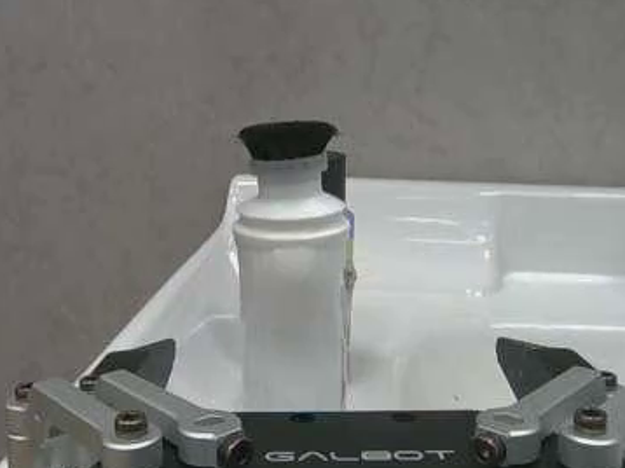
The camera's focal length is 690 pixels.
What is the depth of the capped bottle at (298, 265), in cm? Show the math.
True size ≈ 4.0 cm
Endpoints: (236, 265), (353, 265)
Apparent size = 353 - 236 = 117 px
Depth = focal length × true size / apparent size = 690 × 4.0 / 117 = 23.6 cm
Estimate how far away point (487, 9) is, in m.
0.537
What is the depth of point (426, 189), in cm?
55.2
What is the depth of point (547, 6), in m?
0.532
